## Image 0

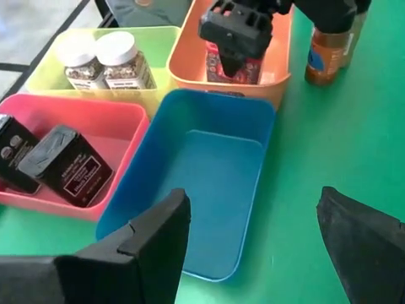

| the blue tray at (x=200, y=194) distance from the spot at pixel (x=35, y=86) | 0.26 m |
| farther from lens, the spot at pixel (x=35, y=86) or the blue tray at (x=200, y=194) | The spot at pixel (x=35, y=86) |
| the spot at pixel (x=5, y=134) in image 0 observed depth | 0.31 m |
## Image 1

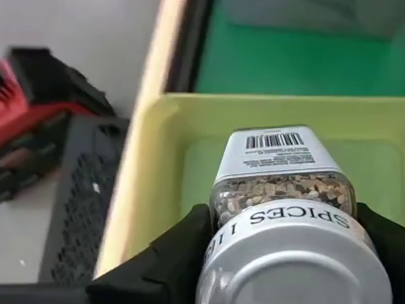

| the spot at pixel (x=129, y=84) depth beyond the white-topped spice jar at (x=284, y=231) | 1.08 m |
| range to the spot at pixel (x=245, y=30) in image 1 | 0.26 m |
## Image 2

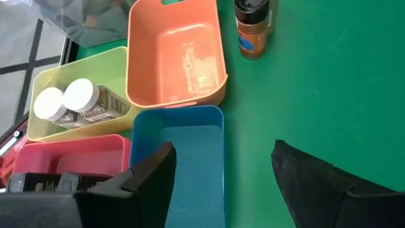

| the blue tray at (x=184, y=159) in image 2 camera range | 0.33 m |
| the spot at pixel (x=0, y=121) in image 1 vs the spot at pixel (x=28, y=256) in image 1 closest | The spot at pixel (x=0, y=121) in image 1 |
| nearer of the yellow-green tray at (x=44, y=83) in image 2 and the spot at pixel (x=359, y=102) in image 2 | The spot at pixel (x=359, y=102) in image 2 |
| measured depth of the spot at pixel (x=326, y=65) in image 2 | 0.32 m |
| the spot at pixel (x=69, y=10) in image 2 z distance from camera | 0.38 m |
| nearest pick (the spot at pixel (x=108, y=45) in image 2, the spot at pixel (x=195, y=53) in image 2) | The spot at pixel (x=195, y=53) in image 2 |
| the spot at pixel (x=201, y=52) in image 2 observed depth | 0.38 m |
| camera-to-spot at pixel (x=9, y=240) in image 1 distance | 1.13 m |
